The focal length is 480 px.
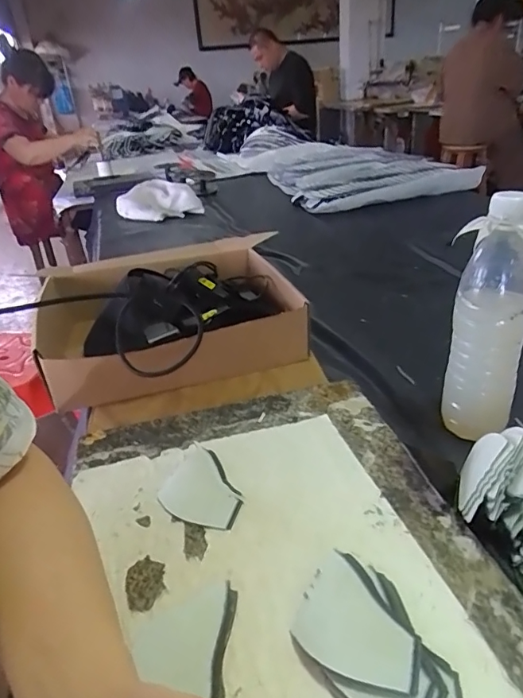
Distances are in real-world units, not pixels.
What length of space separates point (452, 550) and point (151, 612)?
0.713 feet

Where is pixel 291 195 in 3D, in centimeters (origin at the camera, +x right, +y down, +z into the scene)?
(9.3, -47.9, 149.1)

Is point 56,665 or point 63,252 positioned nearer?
point 56,665

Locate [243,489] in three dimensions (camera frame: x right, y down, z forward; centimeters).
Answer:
(-1.5, 12.1, 41.0)

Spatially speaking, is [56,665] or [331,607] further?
[331,607]

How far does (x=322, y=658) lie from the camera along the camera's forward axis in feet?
0.908

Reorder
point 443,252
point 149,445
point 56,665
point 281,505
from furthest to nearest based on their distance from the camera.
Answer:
point 443,252 → point 149,445 → point 281,505 → point 56,665

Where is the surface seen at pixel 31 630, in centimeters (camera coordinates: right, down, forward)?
(-12.2, 14.8, 25.1)

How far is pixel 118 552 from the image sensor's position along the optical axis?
0.366m

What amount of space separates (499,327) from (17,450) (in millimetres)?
394

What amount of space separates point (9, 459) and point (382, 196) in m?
1.256

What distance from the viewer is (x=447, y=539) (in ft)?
1.165

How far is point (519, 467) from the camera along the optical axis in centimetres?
36.3

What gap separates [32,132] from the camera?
2221 mm

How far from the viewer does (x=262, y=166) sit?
5.793 ft

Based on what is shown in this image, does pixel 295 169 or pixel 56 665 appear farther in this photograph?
pixel 295 169

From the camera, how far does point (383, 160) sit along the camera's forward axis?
148.5 cm

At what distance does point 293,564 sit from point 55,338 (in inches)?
22.61

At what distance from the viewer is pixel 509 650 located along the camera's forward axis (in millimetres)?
286

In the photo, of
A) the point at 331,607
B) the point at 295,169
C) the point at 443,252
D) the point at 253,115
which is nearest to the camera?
the point at 331,607

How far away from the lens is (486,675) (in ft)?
0.898

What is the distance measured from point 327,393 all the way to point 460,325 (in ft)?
0.510

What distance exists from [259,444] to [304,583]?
0.496 feet
